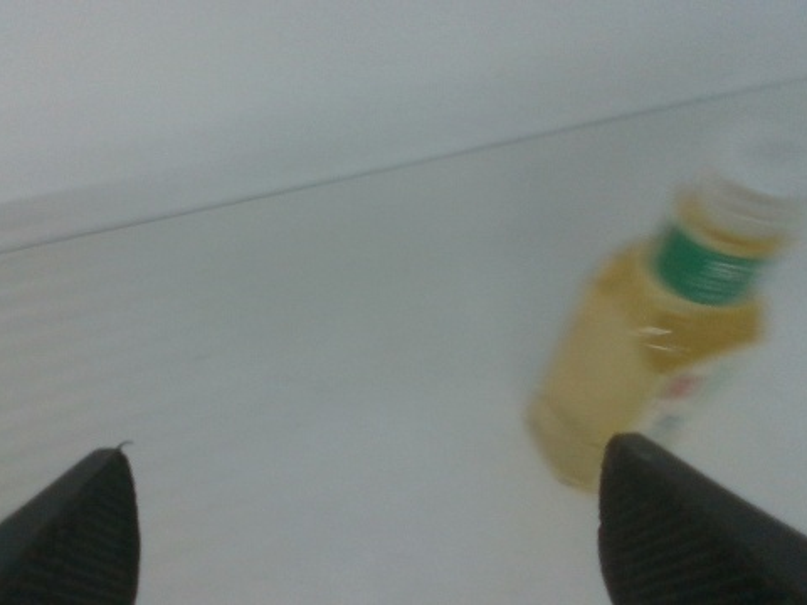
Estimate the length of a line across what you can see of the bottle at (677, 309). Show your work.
True span ≈ 6.1 cm
Endpoints: (614, 255), (734, 358)
Span in pixels = sqrt((734 - 614)^2 + (358 - 255)^2) = 158 px
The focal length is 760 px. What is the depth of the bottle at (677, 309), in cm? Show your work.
Depth = focal length * true span / span in pixels = 760 * 6.1 / 158 = 29.3 cm
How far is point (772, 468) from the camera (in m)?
0.41
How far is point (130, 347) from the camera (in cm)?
45.2
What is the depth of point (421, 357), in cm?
44.8
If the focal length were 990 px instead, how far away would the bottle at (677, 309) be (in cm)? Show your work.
Depth = focal length * true span / span in pixels = 990 * 6.1 / 158 = 38.2 cm
